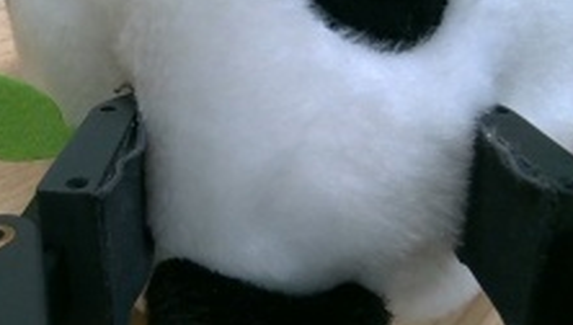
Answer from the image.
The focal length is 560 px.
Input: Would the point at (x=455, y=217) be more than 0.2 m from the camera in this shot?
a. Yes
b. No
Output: b
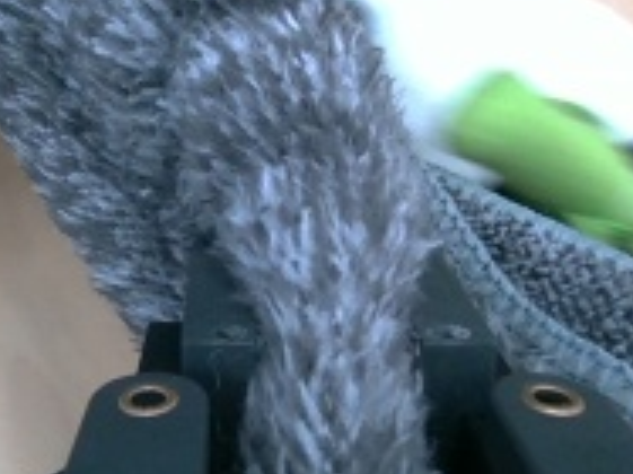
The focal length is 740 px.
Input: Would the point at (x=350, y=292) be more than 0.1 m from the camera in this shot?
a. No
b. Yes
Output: a
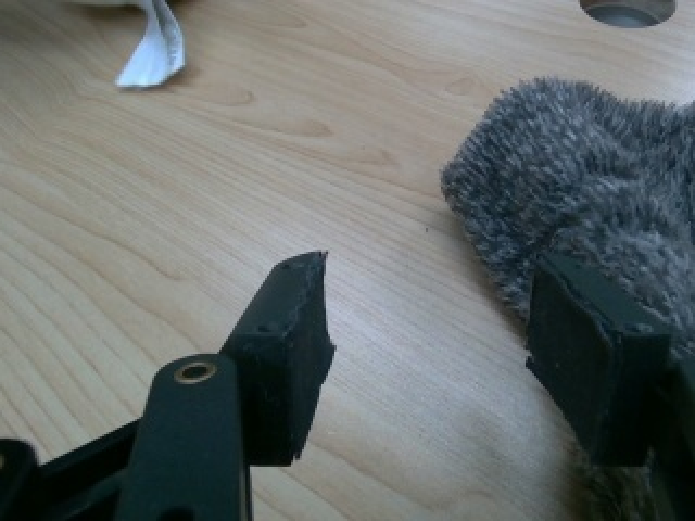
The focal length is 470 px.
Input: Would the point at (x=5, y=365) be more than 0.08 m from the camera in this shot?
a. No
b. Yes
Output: b
